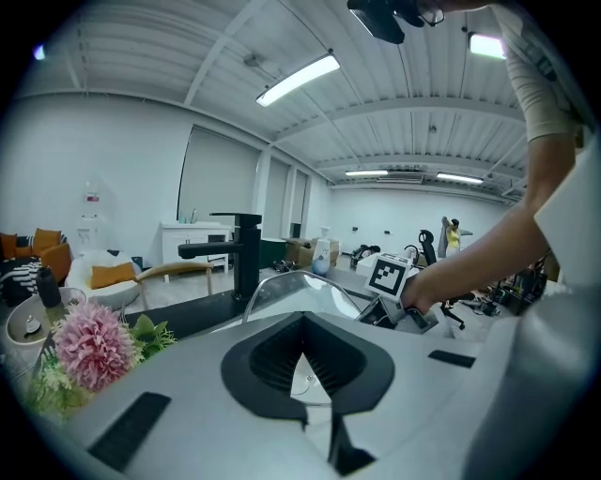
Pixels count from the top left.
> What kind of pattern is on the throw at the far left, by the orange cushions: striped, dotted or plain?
Striped
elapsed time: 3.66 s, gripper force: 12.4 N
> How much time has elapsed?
3.66 s
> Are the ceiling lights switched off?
No, they're on
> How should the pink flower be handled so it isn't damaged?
Gently, by the stem
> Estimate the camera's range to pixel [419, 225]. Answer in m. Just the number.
3.47
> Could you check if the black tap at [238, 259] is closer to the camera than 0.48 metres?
Yes.
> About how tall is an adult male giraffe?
An adult male giraffe is about 5 to 5.5 metres tall.
